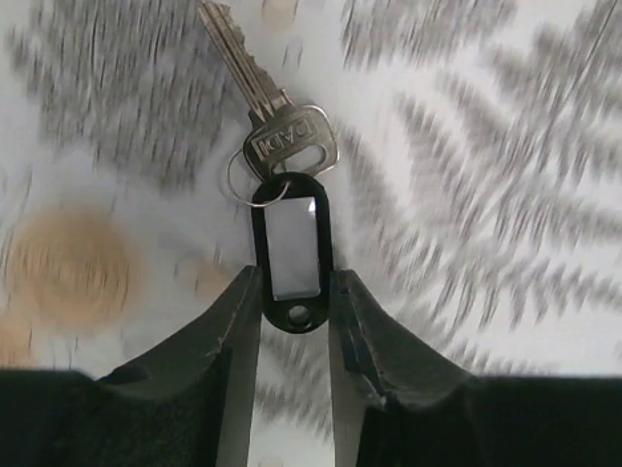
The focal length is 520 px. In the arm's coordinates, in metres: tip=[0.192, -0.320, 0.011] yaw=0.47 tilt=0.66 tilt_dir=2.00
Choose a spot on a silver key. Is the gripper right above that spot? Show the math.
Silver key: pixel (263, 91)
Going straight down, the gripper lands at: (293, 281)
Gap right in the picture ≈ -0.008 m
Gap up in the picture ≈ 0.053 m
Picture right, in the arm's axes = (cos(yaw), sin(yaw)) = (cos(0.47), sin(0.47)) = (0.892, 0.453)
Picture up, in the arm's axes = (-sin(yaw), cos(yaw)) = (-0.453, 0.892)
Move = gap right × picture right + gap up × picture up = -0.008 × (0.892, 0.453) + 0.053 × (-0.453, 0.892) = (-0.031, 0.044) m
Goal = tip + move = (0.192, -0.320) + (-0.031, 0.044) = (0.161, -0.276) m
Length of the move = √((-0.031)² + 0.044²) = 0.054 m
Lined up (within 0.02 m)? 0.054 ≥ 0.02, so no
